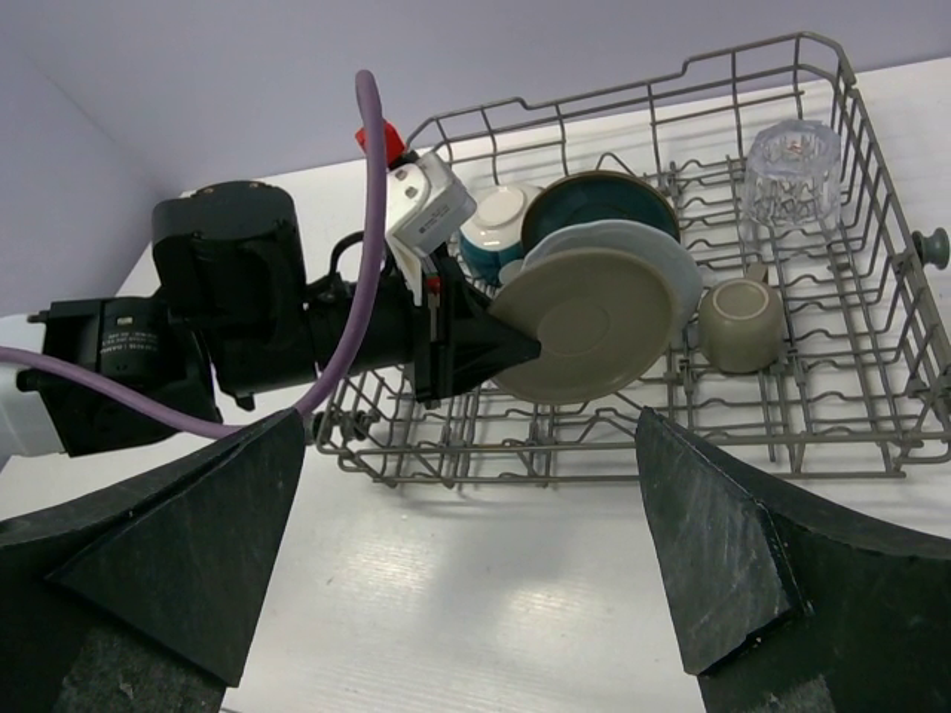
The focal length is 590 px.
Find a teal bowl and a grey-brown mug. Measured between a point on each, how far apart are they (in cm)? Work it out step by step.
Teal bowl: pixel (500, 223), depth ≈ 58.0 cm
Grey-brown mug: pixel (739, 324), depth ≈ 43.4 cm
Gap across the image ≈ 20.5 cm
Depth gap = 58.0 − 43.4 = 14.6 cm
Total distance = √(gap across the image² + depth gap²) = √(20.5² + 14.6²) = 25.2 cm
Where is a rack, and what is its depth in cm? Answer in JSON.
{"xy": [743, 60], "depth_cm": 64.1}
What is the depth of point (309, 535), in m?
0.536
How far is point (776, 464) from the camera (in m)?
0.432
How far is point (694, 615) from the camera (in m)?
0.107
